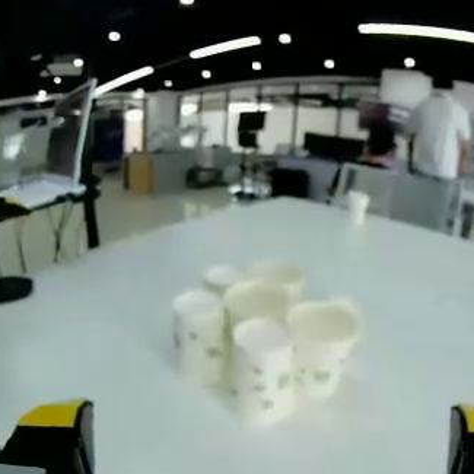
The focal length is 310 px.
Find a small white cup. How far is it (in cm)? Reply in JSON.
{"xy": [279, 273], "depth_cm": 39.9}
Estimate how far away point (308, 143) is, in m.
5.242
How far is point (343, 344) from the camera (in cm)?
27.5
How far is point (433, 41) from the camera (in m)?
3.067
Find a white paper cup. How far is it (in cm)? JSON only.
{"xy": [325, 328], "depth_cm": 29.0}
